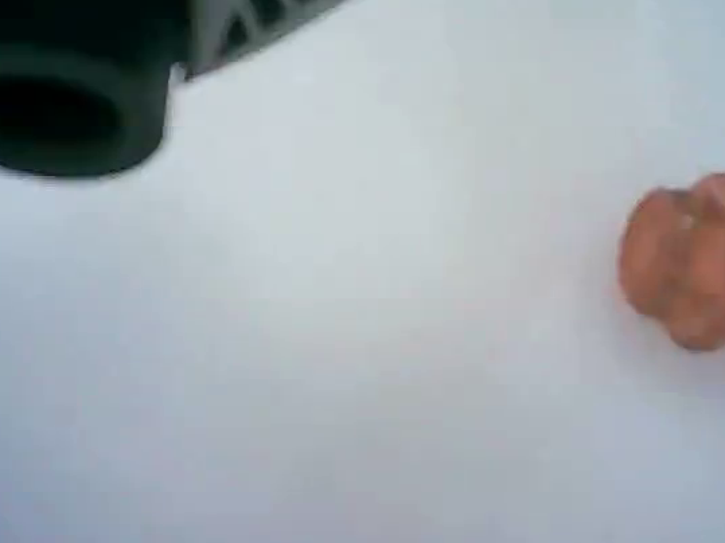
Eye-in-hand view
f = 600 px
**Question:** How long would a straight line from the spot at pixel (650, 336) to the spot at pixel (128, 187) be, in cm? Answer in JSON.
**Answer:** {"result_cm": 16.2}

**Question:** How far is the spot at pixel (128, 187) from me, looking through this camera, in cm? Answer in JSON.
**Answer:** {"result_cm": 17.5}

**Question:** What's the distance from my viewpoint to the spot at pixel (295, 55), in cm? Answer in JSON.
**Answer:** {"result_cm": 16.4}

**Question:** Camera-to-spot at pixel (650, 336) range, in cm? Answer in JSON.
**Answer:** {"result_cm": 18.5}

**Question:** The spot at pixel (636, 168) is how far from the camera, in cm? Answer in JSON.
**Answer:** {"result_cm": 17.1}

